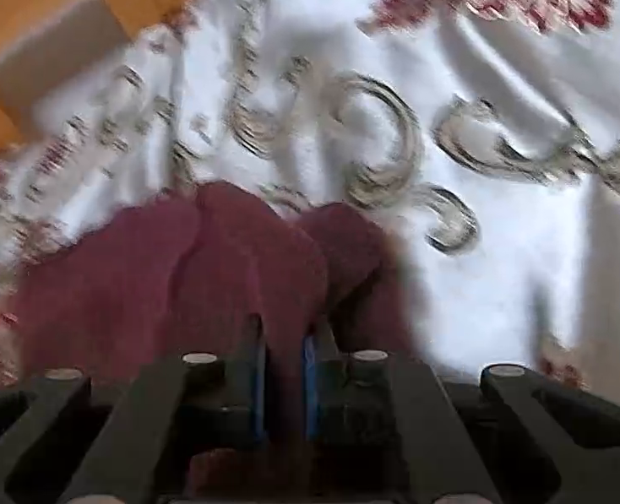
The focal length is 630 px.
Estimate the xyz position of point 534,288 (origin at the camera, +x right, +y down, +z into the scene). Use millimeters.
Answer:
(67, 12, 179)

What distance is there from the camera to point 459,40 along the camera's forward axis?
248mm

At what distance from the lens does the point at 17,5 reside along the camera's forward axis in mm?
473

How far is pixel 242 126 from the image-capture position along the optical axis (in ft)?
1.109

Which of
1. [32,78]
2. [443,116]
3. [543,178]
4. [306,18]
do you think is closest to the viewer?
[543,178]

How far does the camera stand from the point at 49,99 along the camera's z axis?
552 mm

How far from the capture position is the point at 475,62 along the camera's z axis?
0.242 meters

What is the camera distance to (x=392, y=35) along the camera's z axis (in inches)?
10.75

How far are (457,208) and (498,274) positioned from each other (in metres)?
0.037

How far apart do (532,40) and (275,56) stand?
0.149m

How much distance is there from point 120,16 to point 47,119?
13.6 cm

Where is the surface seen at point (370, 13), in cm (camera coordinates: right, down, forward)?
(2.9, -11.2, 28.0)

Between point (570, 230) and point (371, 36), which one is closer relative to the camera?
point (570, 230)

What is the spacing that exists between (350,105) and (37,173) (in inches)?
12.35

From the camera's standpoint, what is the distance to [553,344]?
0.157 metres

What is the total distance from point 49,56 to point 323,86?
1.171 feet

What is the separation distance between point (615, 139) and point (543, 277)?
72 millimetres

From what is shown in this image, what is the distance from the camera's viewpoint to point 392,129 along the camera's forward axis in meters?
0.260

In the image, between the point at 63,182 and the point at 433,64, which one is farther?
the point at 63,182

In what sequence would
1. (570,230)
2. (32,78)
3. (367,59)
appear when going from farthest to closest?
(32,78), (367,59), (570,230)

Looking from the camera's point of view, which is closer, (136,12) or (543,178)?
(543,178)

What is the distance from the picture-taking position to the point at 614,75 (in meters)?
0.223

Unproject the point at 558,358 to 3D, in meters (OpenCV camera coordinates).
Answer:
(0.064, 0.028, 0.151)
